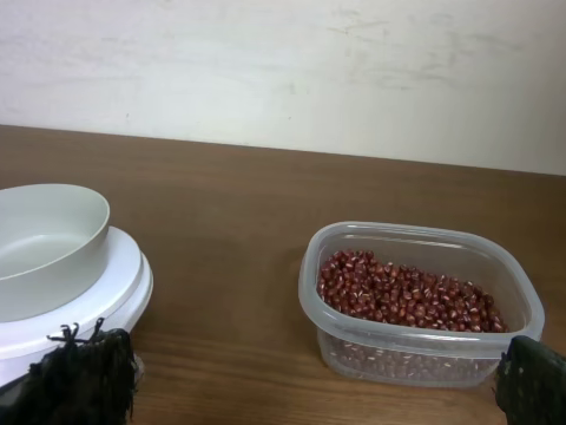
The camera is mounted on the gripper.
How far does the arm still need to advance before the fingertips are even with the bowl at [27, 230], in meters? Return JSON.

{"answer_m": 0.204}

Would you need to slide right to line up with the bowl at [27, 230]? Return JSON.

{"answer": false}

